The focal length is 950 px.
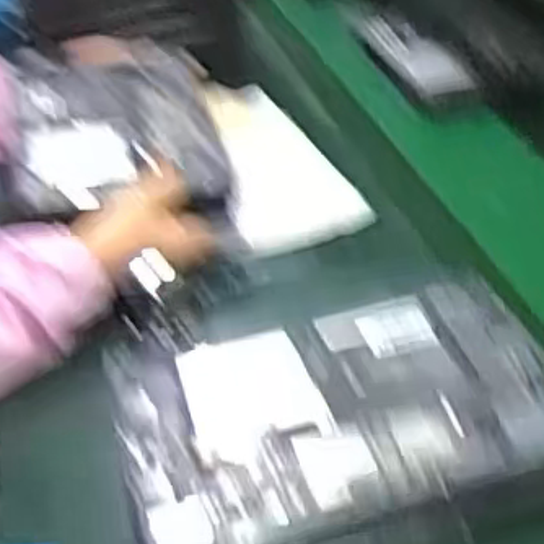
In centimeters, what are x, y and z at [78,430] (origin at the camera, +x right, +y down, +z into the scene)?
(-13.4, 11.1, 67.2)

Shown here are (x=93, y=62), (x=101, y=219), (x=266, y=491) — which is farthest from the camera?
(x=93, y=62)

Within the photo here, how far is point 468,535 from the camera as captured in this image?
0.51 meters

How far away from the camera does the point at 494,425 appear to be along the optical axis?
536 millimetres

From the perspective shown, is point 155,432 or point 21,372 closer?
point 155,432

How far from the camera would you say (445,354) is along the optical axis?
59.6 cm

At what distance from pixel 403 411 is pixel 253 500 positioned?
105 millimetres

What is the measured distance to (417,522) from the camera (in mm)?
514

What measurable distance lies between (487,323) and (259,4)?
2.282ft

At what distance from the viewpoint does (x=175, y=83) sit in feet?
3.13

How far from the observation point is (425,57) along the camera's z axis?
3.605 ft

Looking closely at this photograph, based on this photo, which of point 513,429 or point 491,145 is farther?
point 491,145

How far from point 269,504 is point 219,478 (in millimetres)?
32

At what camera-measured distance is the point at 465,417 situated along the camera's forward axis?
0.54 m

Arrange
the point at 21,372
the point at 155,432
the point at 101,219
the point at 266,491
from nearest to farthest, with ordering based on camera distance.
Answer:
the point at 266,491, the point at 155,432, the point at 21,372, the point at 101,219

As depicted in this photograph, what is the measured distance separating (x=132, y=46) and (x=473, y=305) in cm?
51.9

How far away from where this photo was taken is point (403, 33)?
113.3 centimetres

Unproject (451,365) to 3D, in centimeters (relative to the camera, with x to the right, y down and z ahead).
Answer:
(11.1, 5.8, 58.1)

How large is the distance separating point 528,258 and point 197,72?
0.39 m

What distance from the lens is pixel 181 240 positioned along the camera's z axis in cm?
73.8

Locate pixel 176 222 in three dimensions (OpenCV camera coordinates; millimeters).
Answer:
(-73, -38, 735)

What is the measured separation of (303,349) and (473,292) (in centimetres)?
12.1

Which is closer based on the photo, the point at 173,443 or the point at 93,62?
the point at 173,443
